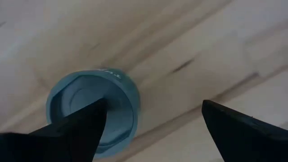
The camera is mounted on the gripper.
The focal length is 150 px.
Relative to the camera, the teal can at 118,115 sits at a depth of 4.4 inches.
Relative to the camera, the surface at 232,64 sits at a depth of 4.7 inches.
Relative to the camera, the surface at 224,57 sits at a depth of 4.6 inches.
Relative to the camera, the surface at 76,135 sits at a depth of 2.6 inches.
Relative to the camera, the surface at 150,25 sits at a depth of 4.5 inches.
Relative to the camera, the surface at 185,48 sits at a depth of 4.6 inches.
